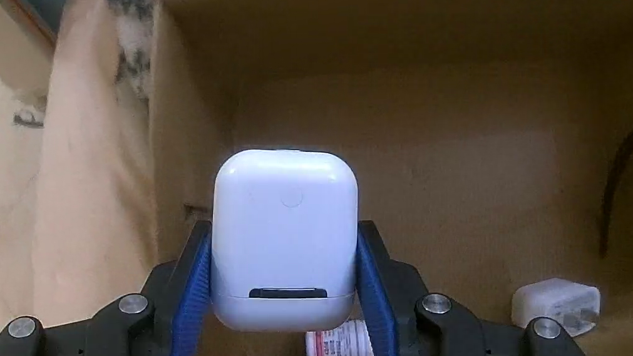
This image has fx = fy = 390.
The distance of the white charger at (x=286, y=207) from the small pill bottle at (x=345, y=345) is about 12.5 cm.
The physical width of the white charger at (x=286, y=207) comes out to 4.0 cm.
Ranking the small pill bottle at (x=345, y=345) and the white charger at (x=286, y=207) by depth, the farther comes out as the small pill bottle.
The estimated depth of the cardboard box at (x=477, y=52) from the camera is 21.4 cm.
